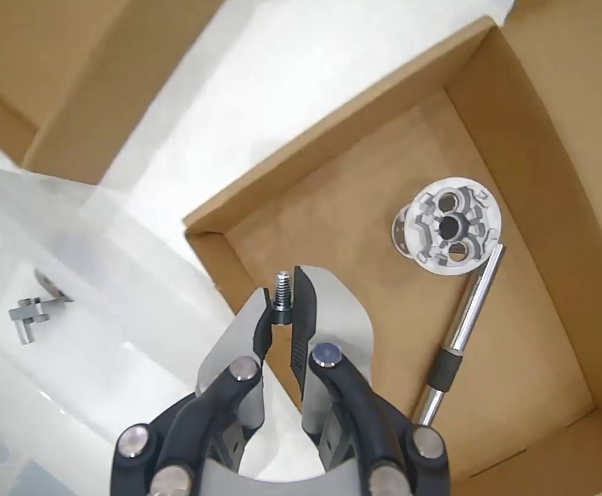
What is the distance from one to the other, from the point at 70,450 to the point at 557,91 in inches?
19.40

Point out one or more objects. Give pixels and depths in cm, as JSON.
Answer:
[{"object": "small bolt", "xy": [281, 284], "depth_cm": 12.2}, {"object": "thin metal rod", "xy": [474, 304], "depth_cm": 22.4}]

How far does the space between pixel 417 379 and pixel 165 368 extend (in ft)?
0.743

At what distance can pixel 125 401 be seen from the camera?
258mm

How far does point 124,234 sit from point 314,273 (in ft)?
0.684

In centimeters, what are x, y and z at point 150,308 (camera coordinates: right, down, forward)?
(-13.6, 5.6, 25.2)

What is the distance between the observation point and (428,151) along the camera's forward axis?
0.230m

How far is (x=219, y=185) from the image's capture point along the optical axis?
245 millimetres

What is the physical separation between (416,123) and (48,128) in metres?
0.250

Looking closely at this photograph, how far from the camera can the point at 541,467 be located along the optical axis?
217mm

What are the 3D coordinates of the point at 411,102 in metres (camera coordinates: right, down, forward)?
(0.077, -0.102, 0.212)

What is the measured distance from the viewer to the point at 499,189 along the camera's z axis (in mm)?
223

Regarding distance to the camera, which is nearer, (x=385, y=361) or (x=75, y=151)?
(x=75, y=151)

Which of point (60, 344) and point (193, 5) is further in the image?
point (60, 344)

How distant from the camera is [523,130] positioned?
17.9 cm

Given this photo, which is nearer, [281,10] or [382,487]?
[382,487]

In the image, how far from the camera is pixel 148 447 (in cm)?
6.2

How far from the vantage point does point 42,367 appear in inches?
10.19
